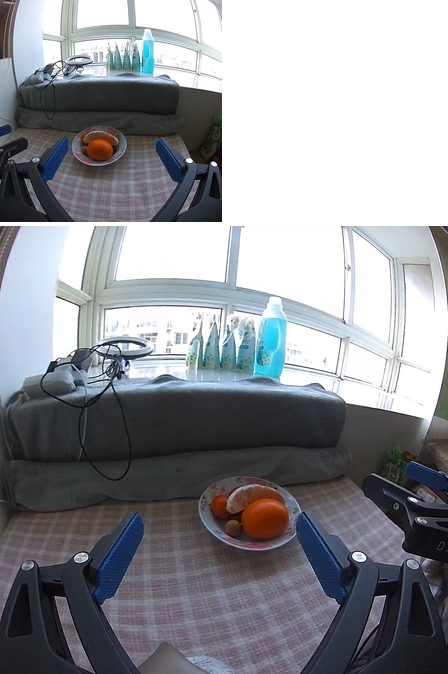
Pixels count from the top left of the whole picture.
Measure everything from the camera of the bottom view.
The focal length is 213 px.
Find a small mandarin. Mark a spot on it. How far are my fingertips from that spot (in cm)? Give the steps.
Where the fingertips would meet: pixel (219, 510), depth ≈ 13.1 cm
Small mandarin: pixel (219, 505), depth ≈ 34.4 cm
Forward = object depth - fingertip depth = 34.4 - 13.1 = 21.3 cm
Right of the fingertips ≈ -0.1 cm
Down from the fingertips ≈ 4.8 cm
Straight-line distance = √(forward² + right² + down²) = √(21.3² + (-0.1)² + 4.8²) = 21.8 cm
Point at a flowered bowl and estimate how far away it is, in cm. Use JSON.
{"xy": [207, 522], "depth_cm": 32.0}
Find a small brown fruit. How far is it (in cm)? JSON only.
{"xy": [234, 526], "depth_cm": 31.8}
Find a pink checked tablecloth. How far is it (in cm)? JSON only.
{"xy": [190, 605], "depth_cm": 22.3}
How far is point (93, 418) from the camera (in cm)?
33.9
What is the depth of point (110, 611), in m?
0.192
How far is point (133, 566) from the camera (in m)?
0.265
